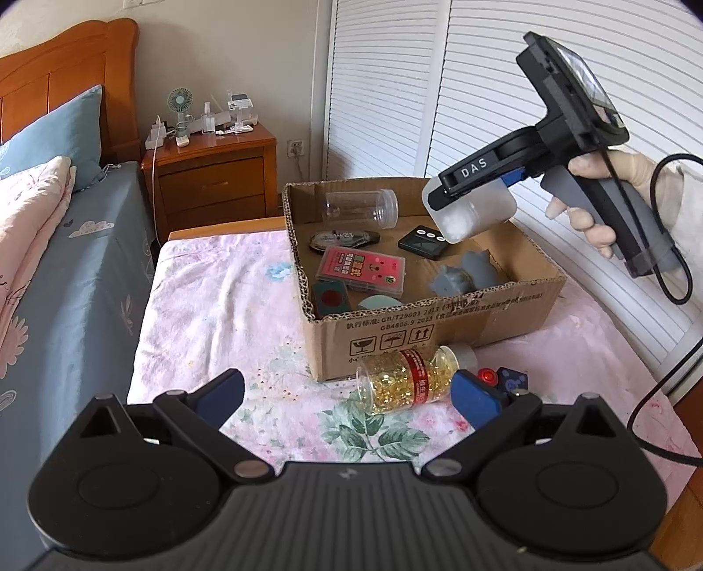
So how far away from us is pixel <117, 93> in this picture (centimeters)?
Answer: 77.1
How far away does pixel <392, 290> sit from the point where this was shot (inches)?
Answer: 12.5
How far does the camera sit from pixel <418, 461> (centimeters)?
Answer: 21.7
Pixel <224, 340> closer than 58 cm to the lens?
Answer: Yes.
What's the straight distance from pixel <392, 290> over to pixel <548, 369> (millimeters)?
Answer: 182
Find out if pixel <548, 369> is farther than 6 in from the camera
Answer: Yes.
